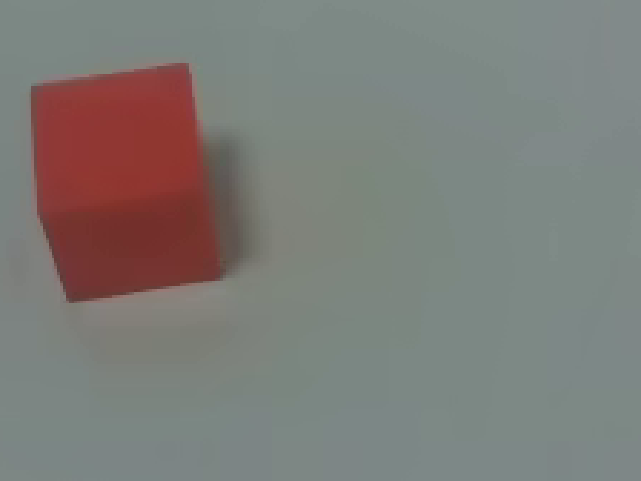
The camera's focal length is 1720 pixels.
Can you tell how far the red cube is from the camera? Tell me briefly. 39 centimetres from the camera.
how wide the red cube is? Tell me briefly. Best guess: 4 centimetres.
